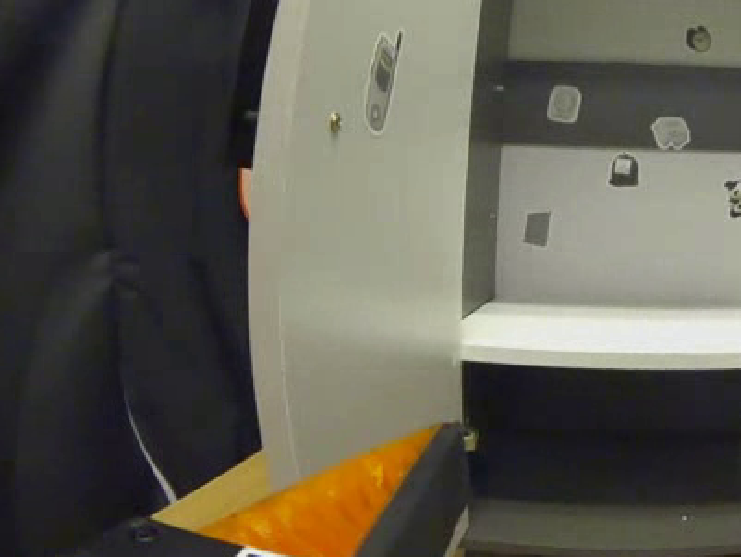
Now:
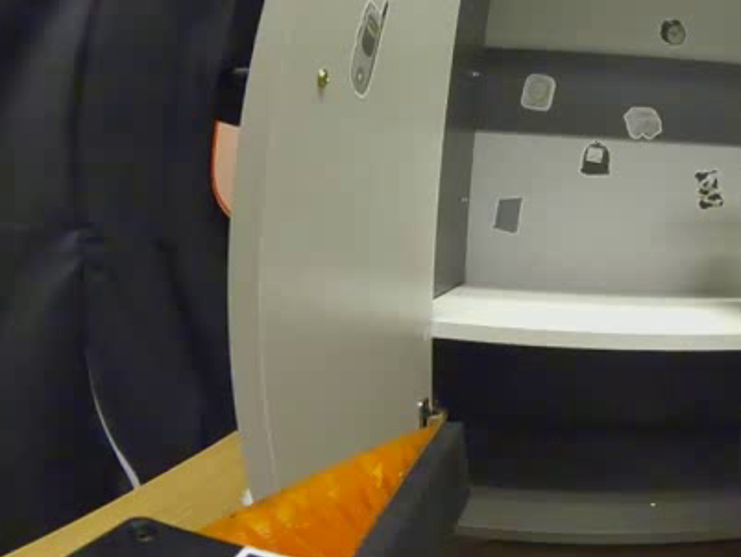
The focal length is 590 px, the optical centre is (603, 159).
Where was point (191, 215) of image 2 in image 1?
[219, 233]
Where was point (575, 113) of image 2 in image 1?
[602, 125]
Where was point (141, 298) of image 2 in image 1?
[171, 315]
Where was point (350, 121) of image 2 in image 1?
[367, 155]
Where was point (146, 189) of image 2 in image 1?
[174, 207]
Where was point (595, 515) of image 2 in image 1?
[627, 531]
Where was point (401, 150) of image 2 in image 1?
[424, 177]
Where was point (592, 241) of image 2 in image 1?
[622, 253]
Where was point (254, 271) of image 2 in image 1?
[273, 318]
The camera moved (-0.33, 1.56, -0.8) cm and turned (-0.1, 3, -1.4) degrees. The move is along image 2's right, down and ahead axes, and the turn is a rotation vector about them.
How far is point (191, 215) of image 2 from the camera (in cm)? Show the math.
Match in image 1: (219, 233)
Lens distortion: too large to triangulate
Estimated depth ~ 83.4 cm
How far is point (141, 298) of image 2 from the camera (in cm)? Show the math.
Match in image 1: (171, 315)
Lens distortion: too large to triangulate
Estimated depth ~ 76.1 cm
